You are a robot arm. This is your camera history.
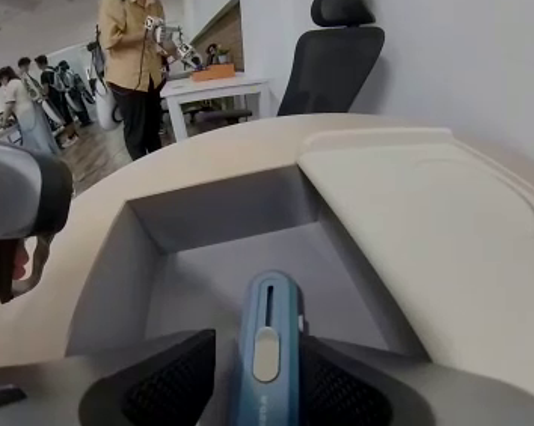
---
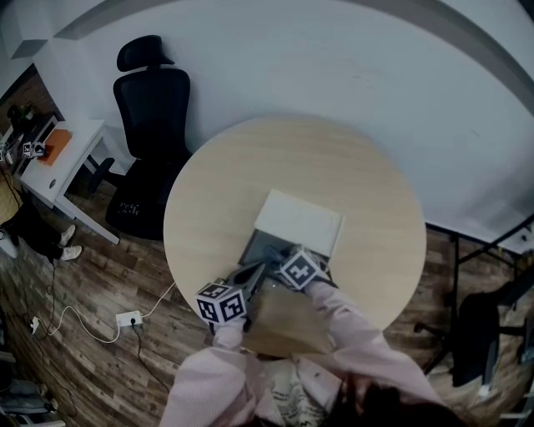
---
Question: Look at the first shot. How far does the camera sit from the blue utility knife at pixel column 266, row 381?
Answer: About 3.3 inches.

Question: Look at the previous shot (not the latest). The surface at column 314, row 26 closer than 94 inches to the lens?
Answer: Yes.

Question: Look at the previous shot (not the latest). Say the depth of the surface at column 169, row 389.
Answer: About 2.4 inches.

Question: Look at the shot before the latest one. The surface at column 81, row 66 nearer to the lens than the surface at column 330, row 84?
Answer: No.

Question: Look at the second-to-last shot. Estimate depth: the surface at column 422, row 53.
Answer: About 22.2 inches.

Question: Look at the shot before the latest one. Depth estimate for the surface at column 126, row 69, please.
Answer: About 45.8 inches.

